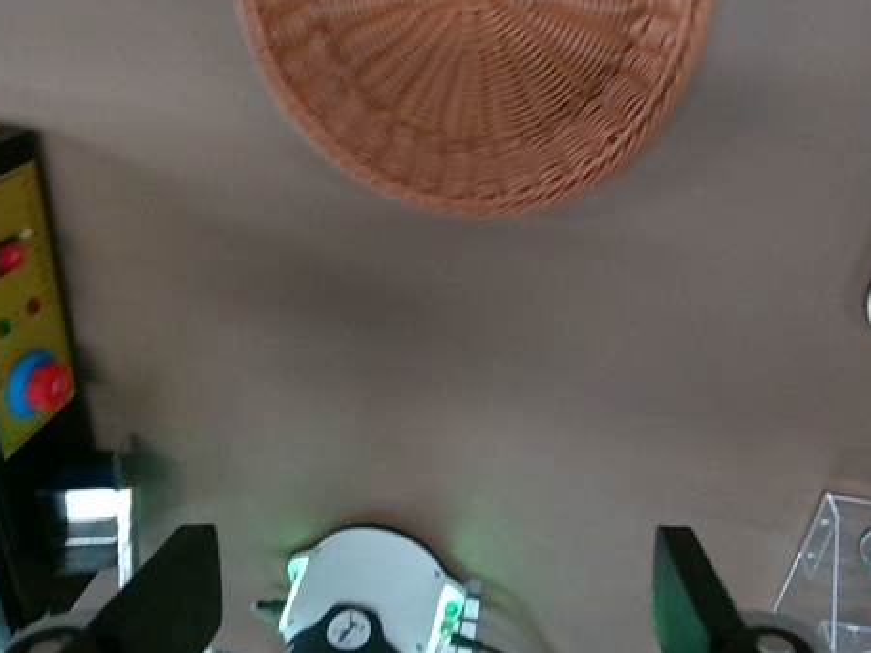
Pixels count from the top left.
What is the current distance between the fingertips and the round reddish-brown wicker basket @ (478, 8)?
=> 41 centimetres
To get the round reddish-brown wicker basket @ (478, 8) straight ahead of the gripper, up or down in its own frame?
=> up
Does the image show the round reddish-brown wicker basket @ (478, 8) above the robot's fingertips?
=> yes
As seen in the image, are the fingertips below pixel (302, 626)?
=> no
